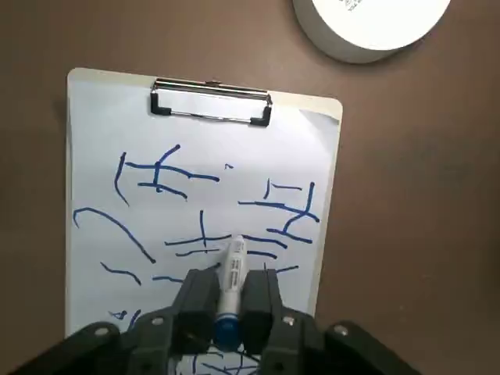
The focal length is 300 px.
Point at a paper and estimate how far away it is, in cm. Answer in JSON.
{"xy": [166, 187], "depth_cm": 25.0}
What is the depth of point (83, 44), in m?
0.229
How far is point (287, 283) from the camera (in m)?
0.278
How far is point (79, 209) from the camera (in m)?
0.245
